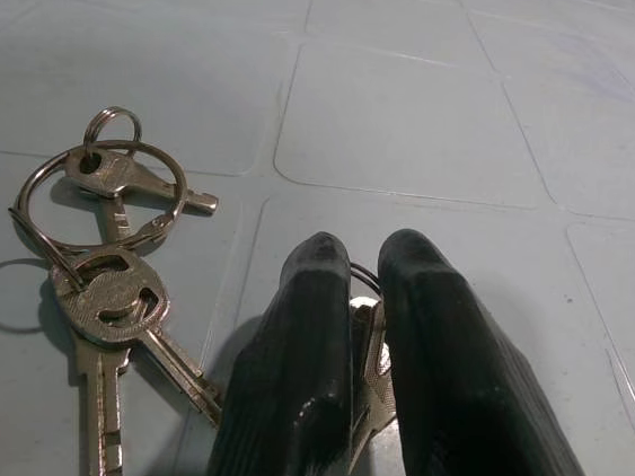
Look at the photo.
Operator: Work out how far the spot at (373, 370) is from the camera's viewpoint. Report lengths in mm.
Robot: 114
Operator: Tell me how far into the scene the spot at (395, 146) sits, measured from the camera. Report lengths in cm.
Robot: 17.4
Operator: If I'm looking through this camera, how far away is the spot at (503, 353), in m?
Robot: 0.064
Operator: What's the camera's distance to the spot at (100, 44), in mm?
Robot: 177
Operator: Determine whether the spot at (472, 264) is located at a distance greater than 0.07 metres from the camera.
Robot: Yes.
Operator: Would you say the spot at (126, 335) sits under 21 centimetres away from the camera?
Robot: Yes.
